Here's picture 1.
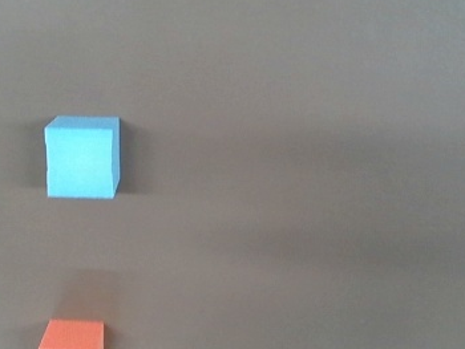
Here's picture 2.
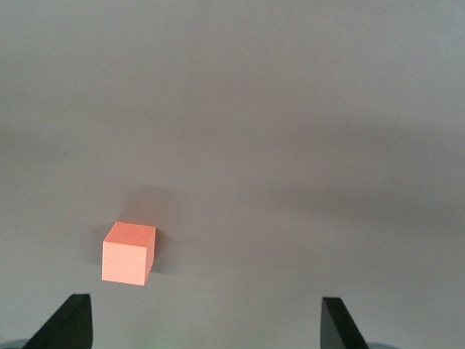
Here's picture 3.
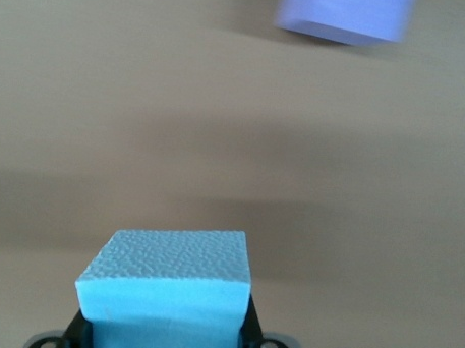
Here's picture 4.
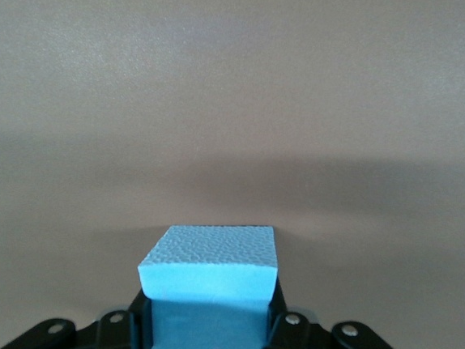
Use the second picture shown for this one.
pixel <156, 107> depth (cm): 52.0
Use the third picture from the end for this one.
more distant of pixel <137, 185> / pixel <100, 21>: pixel <137, 185>
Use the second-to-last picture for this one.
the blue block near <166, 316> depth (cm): 13.4
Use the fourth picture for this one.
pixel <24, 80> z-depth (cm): 17.2
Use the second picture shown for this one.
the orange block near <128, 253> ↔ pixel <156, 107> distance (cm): 20.2
